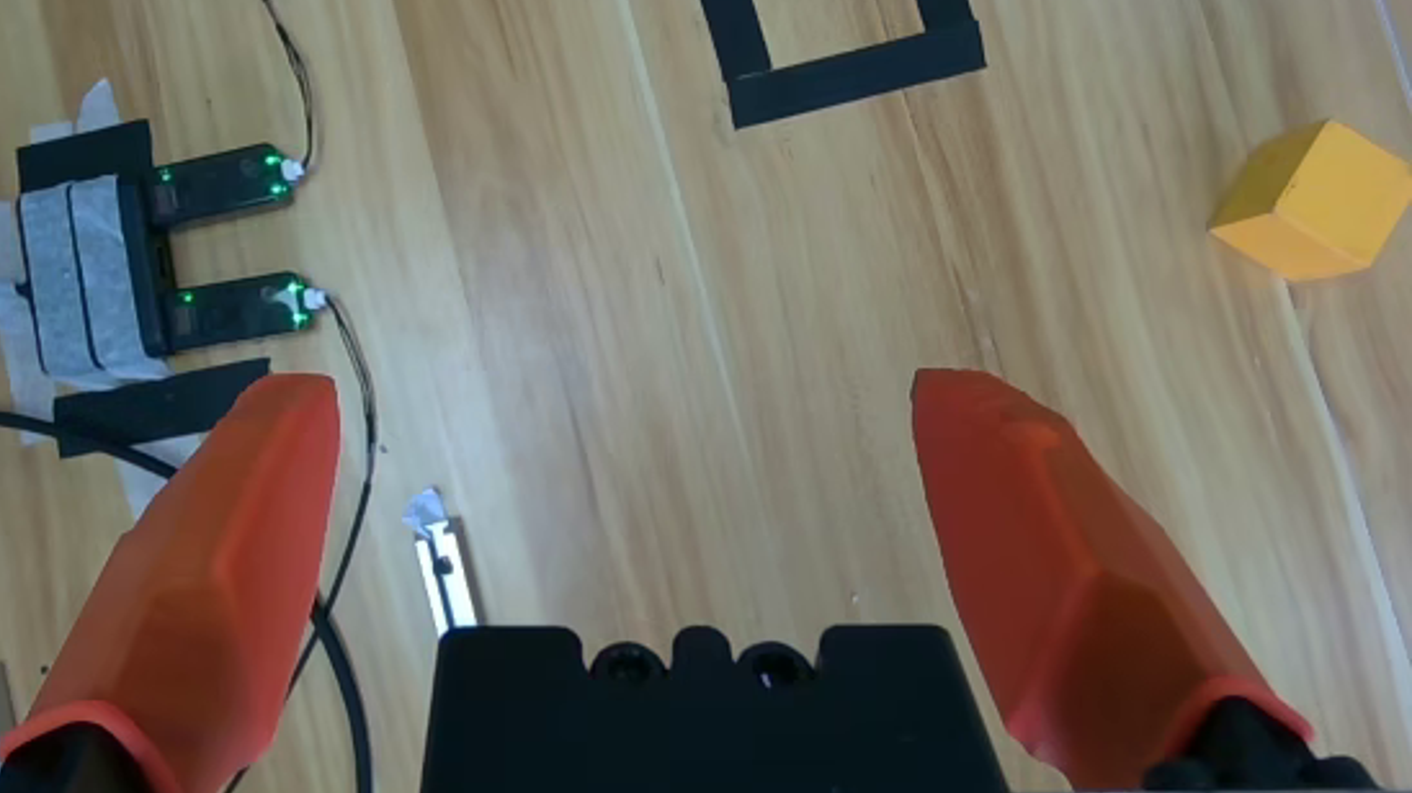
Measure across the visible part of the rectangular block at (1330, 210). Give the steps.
True size ≈ 5.4 cm
Edge pixels: (1248, 162), (1386, 243)
Size in pixels = √((1386 − 1248)² + (243 − 162)²) = 160 px
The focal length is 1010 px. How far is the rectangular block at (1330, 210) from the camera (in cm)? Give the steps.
Depth = focal length × true size / size in pixels = 1010 × 5.4 / 160 = 34.1 cm
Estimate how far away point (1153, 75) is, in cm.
39.2
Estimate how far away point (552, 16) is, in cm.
40.3
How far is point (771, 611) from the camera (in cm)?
38.5
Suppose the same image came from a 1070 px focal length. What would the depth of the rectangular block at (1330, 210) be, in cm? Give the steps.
Depth = focal length × true size / size in pixels = 1070 × 5.4 / 160 = 36.1 cm
